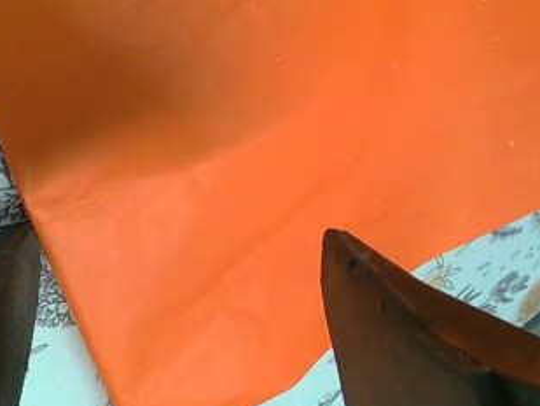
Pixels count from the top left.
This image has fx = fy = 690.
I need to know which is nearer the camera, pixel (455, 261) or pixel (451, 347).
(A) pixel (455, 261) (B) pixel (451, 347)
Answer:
B
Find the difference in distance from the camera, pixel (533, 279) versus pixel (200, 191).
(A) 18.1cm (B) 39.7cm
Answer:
A
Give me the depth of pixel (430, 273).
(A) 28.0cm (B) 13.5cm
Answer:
A
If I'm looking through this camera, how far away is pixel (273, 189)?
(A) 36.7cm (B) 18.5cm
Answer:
B
